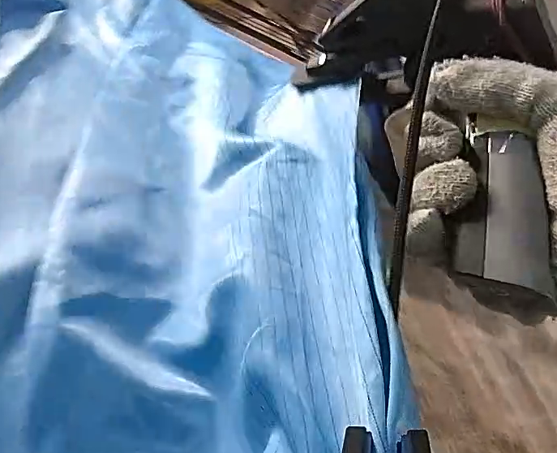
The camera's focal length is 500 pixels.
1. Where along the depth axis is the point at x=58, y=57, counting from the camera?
Maybe 34.5 cm.
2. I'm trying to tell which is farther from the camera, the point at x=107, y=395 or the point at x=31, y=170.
The point at x=31, y=170 is further.
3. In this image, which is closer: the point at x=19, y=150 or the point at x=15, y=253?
The point at x=15, y=253 is the nearer one.
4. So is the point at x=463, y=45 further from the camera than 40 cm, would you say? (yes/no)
no
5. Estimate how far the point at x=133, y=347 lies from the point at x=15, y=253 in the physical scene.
Estimated: 6.8 cm.
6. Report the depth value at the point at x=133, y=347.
It's about 19.2 cm away.
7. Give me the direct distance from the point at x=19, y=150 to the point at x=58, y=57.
Around 13.3 cm, point to point.
